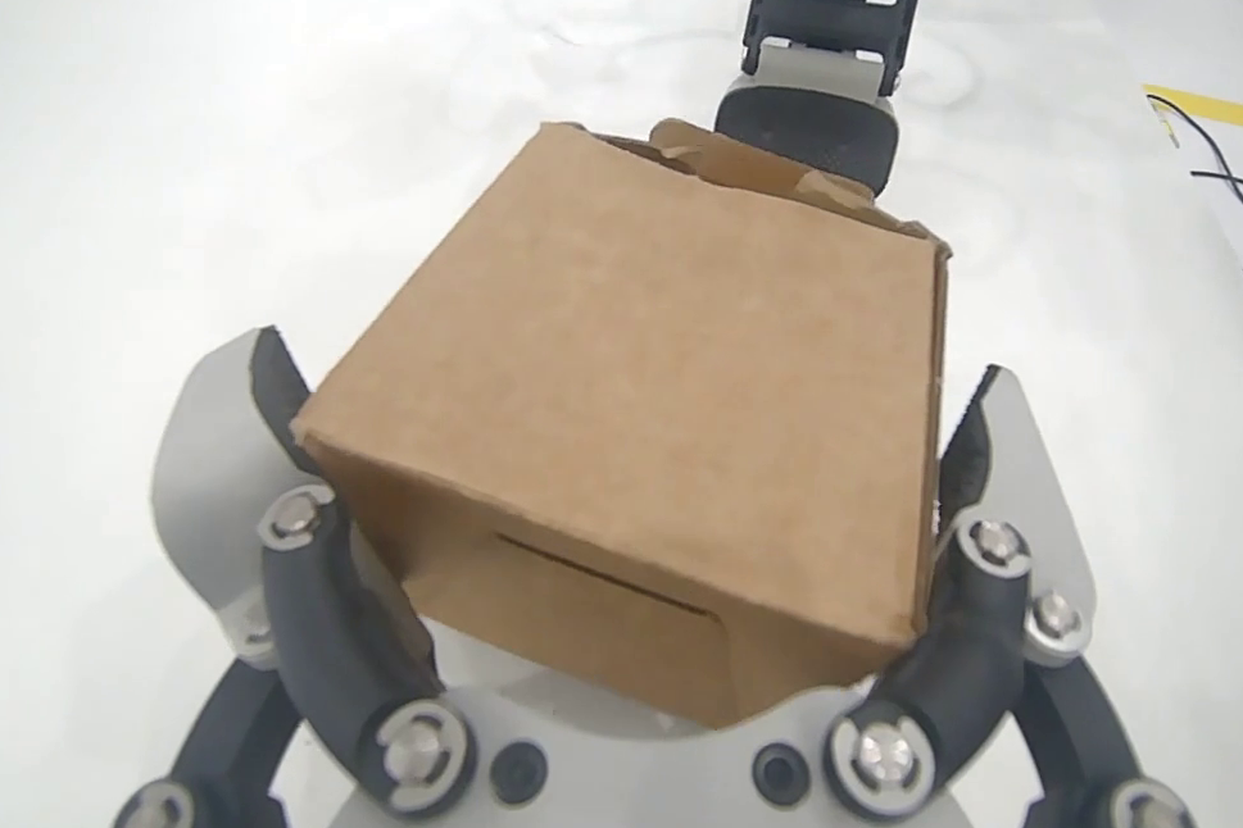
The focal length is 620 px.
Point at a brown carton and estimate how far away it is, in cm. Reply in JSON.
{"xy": [636, 431], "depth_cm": 8.1}
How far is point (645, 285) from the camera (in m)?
0.097
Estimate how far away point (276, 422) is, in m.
0.088
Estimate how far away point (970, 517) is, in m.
0.086
